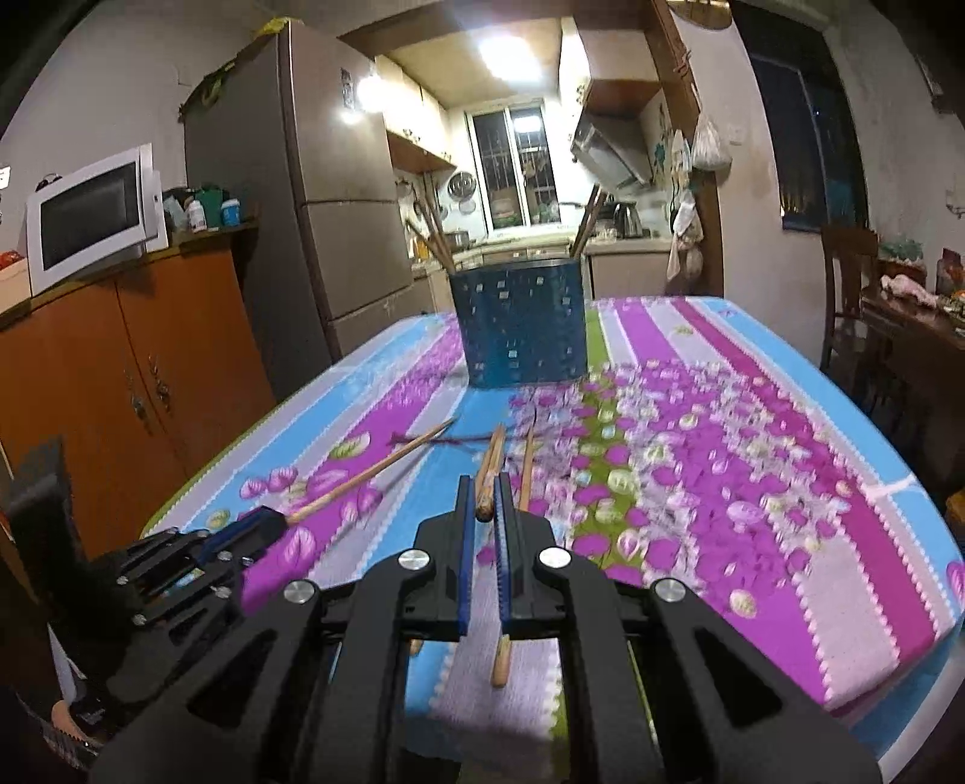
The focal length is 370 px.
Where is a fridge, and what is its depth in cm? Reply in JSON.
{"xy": [286, 137], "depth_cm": 73.9}
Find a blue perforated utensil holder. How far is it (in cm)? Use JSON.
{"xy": [520, 314], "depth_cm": 39.4}
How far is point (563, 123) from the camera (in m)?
2.822
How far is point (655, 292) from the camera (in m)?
1.647
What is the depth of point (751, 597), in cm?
14.4
